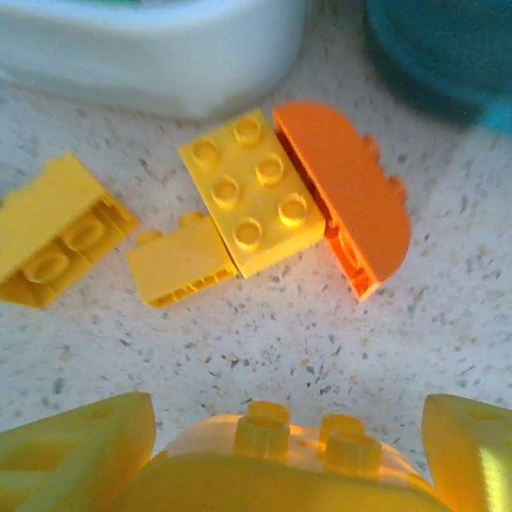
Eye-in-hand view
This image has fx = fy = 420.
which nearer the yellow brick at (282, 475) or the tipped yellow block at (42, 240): yellow brick
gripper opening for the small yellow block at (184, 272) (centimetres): 3
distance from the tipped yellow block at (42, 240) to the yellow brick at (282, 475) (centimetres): 10
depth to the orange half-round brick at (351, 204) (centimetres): 12
